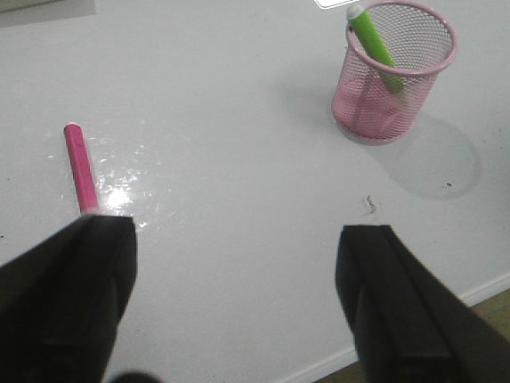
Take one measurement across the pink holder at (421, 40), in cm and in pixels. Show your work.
Actual size ≈ 12.5 cm
Edge pixels: (347, 129), (424, 6)
Apparent size = √((424 − 347)² + (129 − 6)²) = 145 px
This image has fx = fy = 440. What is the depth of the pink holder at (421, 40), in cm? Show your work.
Depth = focal length × actual size ÷ apparent size = 440 × 12.5 ÷ 145 = 37.9 cm
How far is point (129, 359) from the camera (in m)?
0.317
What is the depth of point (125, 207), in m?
0.382
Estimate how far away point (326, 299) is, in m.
0.340
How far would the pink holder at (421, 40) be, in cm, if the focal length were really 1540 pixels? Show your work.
Depth = focal length × actual size ÷ apparent size = 1540 × 12.5 ÷ 145 = 132.8 cm
